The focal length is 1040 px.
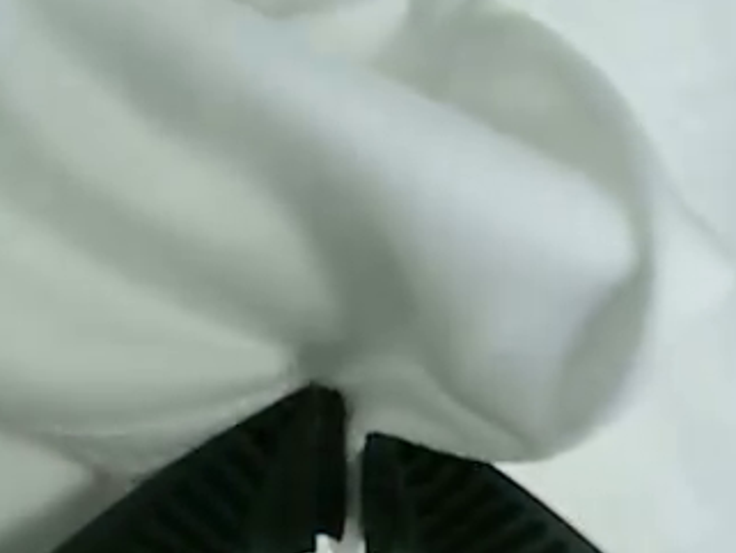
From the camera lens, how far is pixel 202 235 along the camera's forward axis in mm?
129

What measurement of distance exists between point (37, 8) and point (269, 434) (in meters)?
0.058

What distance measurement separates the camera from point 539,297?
0.429ft

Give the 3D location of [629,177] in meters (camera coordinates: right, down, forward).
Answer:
(0.033, -0.013, 0.132)

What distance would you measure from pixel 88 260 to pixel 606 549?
7.7cm

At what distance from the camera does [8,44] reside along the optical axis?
12.2cm

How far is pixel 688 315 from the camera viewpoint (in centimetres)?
13.5

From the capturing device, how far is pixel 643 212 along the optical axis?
0.132 metres

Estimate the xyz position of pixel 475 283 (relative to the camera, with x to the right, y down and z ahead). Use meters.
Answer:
(0.013, 0.001, 0.129)

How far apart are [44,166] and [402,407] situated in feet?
0.177

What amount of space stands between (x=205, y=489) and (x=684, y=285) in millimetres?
66

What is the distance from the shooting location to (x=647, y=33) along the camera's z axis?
13.0 centimetres

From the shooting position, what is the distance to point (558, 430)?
13.7 centimetres

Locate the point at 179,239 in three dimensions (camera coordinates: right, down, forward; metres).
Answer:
(-0.023, -0.005, 0.129)

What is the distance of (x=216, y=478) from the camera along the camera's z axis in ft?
0.395

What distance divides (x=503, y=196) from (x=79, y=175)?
0.169 feet

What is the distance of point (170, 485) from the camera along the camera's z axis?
118 mm

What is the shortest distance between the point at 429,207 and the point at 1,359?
0.182 ft
